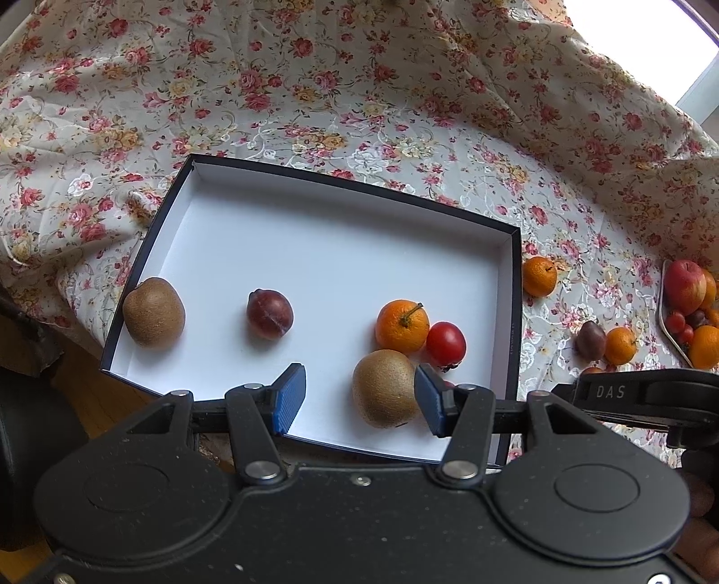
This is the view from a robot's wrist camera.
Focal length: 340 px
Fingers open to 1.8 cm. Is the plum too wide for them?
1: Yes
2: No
1

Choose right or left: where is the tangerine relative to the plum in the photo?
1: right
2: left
1

